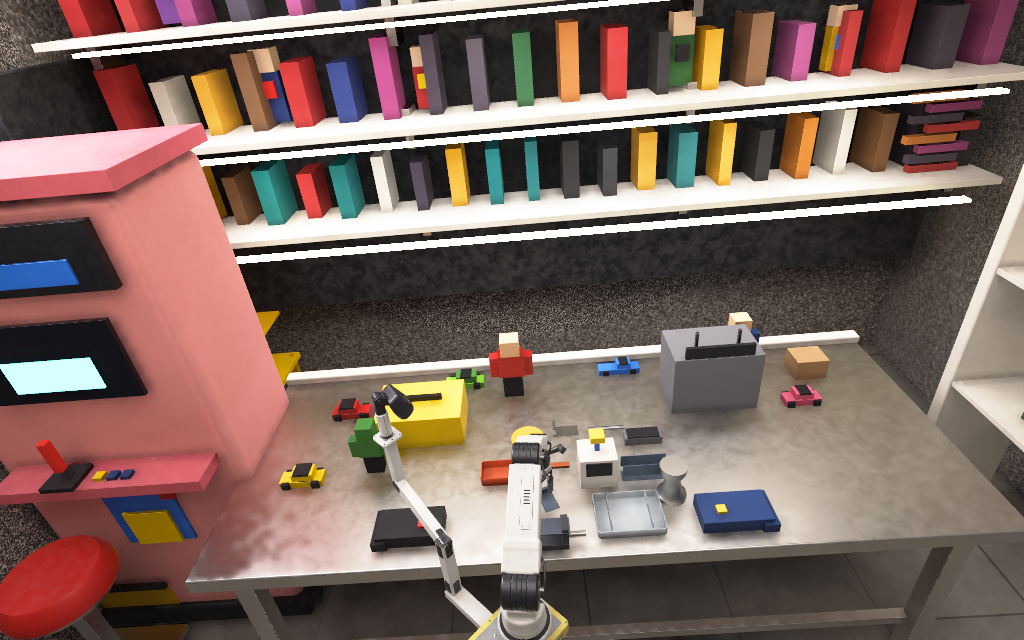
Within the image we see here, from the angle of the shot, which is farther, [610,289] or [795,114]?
[610,289]

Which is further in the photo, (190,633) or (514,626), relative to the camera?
(190,633)

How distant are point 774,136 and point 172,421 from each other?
293.7cm

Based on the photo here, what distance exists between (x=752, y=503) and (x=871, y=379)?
962mm

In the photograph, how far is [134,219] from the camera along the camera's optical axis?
164.4cm

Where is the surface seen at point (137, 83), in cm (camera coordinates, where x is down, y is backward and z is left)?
(-108.8, -260.8, 172.3)

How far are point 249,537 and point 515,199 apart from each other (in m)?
1.840

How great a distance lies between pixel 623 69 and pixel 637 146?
37.1cm

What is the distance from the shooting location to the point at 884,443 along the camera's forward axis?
6.723ft

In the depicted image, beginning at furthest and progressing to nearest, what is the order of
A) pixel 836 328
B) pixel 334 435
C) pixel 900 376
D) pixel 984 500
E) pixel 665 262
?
pixel 836 328 → pixel 900 376 → pixel 665 262 → pixel 334 435 → pixel 984 500

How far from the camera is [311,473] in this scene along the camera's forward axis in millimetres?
2086

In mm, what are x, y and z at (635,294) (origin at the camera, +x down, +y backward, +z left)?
(-167, -3716, -810)

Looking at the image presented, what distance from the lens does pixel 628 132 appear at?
9.239ft

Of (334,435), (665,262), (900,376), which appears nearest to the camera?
(334,435)

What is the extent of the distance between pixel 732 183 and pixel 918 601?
6.106 ft

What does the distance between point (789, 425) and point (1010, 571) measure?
1.342 metres

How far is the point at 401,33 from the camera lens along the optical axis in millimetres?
2535

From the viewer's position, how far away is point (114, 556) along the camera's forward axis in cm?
213.3

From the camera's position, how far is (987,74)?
90.12 inches

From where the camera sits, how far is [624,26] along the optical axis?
2376mm

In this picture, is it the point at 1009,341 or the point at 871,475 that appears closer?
the point at 871,475

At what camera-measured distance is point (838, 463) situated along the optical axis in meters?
1.989

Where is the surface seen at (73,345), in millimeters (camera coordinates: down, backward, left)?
(81, -1797, 1390)
